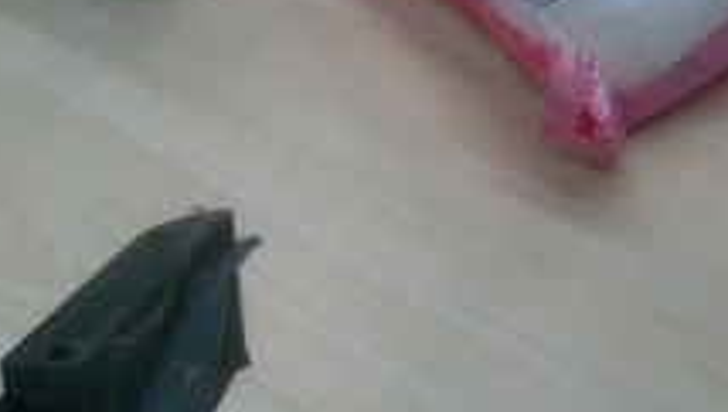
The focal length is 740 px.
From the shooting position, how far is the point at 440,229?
7.66 inches

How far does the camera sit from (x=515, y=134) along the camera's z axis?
211mm

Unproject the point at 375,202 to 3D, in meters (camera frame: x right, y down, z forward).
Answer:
(0.004, -0.001, 0.205)

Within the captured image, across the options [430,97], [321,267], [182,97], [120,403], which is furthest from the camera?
[182,97]

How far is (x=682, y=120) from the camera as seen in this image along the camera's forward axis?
0.201 m

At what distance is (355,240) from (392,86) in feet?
0.194

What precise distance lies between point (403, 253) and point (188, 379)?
116 millimetres

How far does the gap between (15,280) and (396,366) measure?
11.1 centimetres

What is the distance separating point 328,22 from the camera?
0.261 meters

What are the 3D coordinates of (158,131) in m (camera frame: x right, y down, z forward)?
(-0.064, -0.024, 0.242)

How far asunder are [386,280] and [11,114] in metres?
0.152

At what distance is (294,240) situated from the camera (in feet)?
0.665

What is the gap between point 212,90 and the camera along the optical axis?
0.249 m

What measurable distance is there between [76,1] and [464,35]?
0.512ft

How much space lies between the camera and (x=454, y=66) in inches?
9.20

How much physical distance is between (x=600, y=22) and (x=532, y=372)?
8.7 centimetres

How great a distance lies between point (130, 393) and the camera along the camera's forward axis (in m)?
0.073

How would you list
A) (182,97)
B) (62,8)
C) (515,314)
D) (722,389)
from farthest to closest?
(62,8) → (182,97) → (515,314) → (722,389)

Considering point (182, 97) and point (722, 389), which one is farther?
point (182, 97)

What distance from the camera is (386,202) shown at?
204 millimetres

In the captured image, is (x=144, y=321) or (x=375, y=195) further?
(x=375, y=195)

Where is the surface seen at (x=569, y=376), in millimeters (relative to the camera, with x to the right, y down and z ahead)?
(46, 38, 162)
